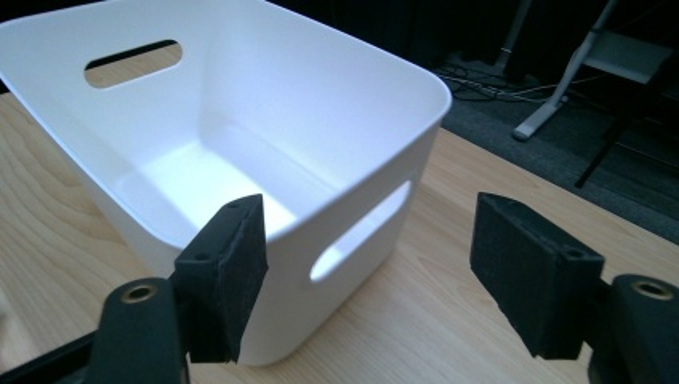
1. Along the viewing direction, how far away is the spot at (353,143)?
approximately 301 mm
2. distance from camera to the spot at (388,144)?
approximately 276 mm
3. I'd like the distance from the camera to the spot at (527,47).
approximately 1831 mm
4. From this vantage point, how far off is the spot at (341,311)?
approximately 260 mm
5. Out of the spot at (452,224) and the spot at (444,63), which one is the farther away?
the spot at (444,63)
